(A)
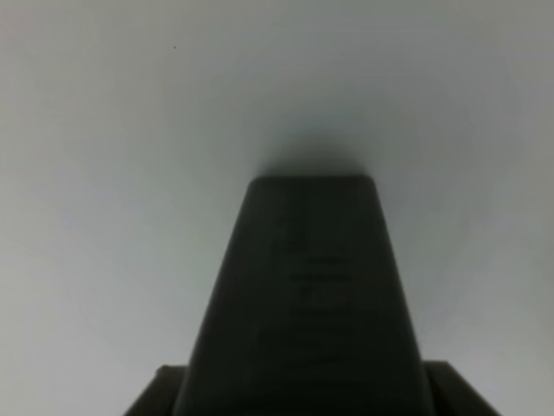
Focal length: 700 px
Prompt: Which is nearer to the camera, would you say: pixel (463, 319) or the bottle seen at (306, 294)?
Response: The closer one is the bottle seen at (306, 294).

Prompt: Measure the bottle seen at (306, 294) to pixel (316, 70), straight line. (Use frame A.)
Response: That's roughly 7.4 centimetres.

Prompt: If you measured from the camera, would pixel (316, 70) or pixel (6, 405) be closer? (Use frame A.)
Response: Pixel (316, 70).

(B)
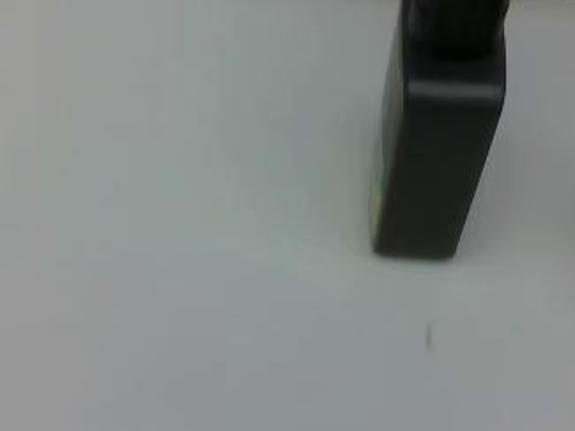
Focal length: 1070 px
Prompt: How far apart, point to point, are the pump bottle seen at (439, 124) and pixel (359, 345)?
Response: Roughly 9.9 centimetres in a straight line.

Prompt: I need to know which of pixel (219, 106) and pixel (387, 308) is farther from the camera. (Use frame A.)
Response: Farther: pixel (219, 106)

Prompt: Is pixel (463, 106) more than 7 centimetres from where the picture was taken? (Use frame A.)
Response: Yes

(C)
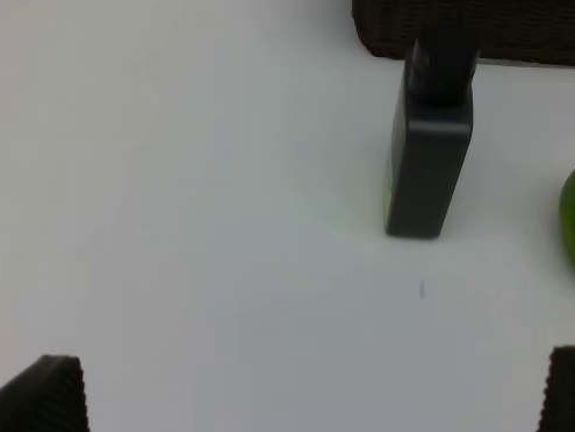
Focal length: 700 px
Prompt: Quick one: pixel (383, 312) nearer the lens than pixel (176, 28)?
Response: Yes

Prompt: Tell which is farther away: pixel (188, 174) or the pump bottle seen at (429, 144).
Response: My answer is pixel (188, 174).

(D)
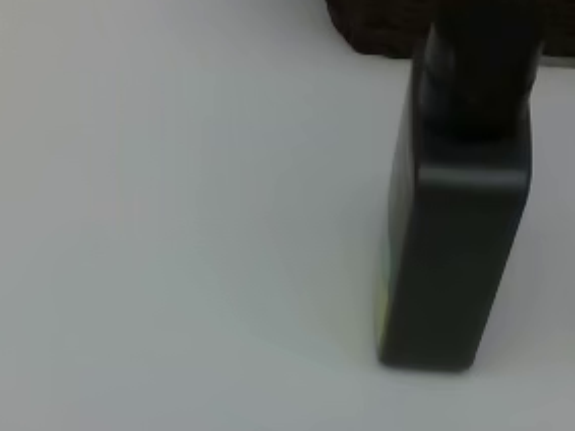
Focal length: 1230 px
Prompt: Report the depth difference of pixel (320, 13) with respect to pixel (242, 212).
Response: Pixel (320, 13) is farther by 7.3 centimetres.

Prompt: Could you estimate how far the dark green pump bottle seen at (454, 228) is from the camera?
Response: The camera is 36.5 centimetres from the dark green pump bottle seen at (454, 228).

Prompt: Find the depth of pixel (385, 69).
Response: About 52.9 centimetres from the camera.

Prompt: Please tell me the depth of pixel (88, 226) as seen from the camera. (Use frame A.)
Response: Somewhere near 19.1 centimetres.

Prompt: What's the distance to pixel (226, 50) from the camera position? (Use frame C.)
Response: Depth: 52.2 centimetres.

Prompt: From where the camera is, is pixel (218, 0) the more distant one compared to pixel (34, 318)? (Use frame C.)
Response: Yes

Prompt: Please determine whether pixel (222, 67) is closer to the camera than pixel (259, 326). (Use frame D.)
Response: No

